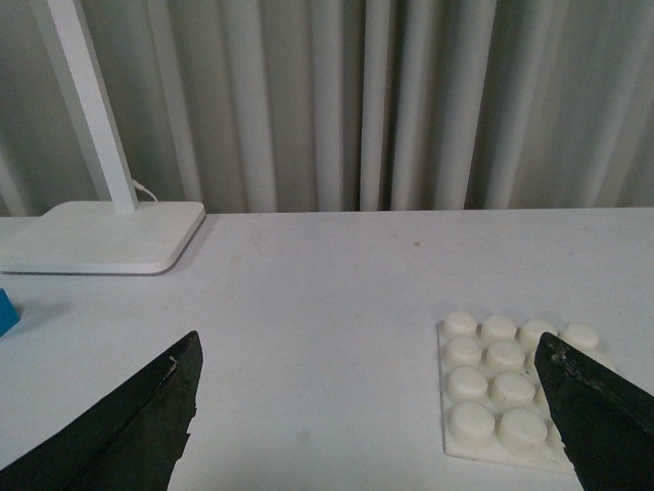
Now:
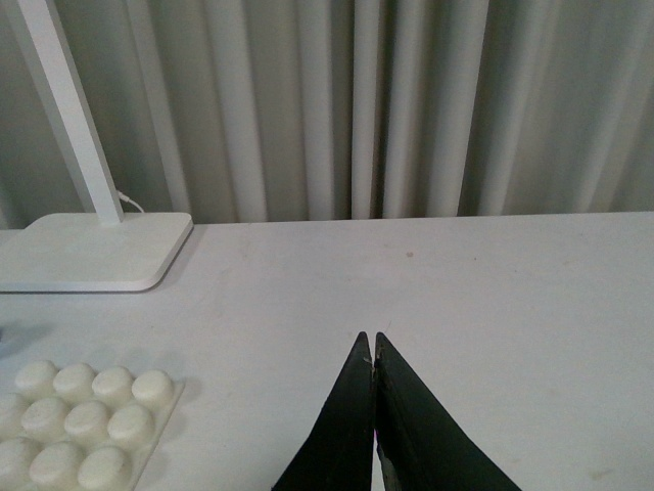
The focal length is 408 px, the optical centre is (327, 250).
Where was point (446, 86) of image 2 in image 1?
[454, 80]
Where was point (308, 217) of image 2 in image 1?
[317, 208]
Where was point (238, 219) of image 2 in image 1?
[249, 209]
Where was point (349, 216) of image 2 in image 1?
[358, 209]
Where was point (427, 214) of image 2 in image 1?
[434, 206]
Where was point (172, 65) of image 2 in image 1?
[187, 59]
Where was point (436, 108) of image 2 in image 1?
[444, 102]
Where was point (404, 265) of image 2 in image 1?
[411, 254]
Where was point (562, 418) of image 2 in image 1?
hidden
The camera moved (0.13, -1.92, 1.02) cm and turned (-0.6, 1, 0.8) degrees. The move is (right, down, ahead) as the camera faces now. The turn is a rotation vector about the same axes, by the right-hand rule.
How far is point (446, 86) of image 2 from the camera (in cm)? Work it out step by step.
Match in image 1: (454, 80)
Lens distortion: small
With the camera's turn undone = (454, 80) rotated by (0.6, -1, -0.8) degrees = (444, 74)
Shift in y = 74 - 86 = -12 px
Pixels from centre = 74 - 250 = -176 px
Depth = (focal length × move down - pixels from centre × move ahead) / shift = (408 × (-1.92) - (-176) × 1.02) / (-12) = (-783.36 - (-179.52)) / (-12) = -603.84 / (-12) = 50.3 cm
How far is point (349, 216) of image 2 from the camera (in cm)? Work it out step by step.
Match in image 1: (358, 209)
Lens distortion: small
With the camera's turn undone = (358, 209) rotated by (0.6, -1, -0.8) degrees = (350, 204)
Shift in y = 204 - 216 = -12 px
Pixels from centre = 204 - 250 = -46 px
Depth = (focal length × move down - pixels from centre × move ahead) / shift = (408 × (-1.92) - (-46) × 1.02) / (-12) = (-783.36 - (-46.92)) / (-12) = -736.44 / (-12) = 61.4 cm
